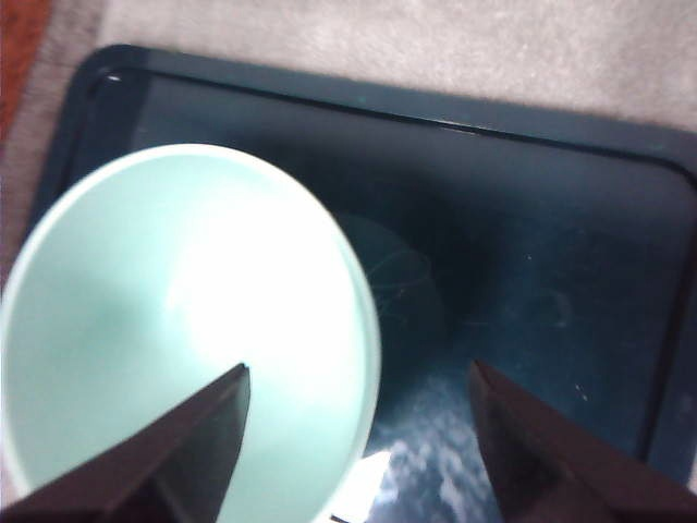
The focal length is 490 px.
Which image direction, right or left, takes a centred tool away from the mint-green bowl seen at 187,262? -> right
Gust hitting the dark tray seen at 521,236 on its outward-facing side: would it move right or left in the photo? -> left
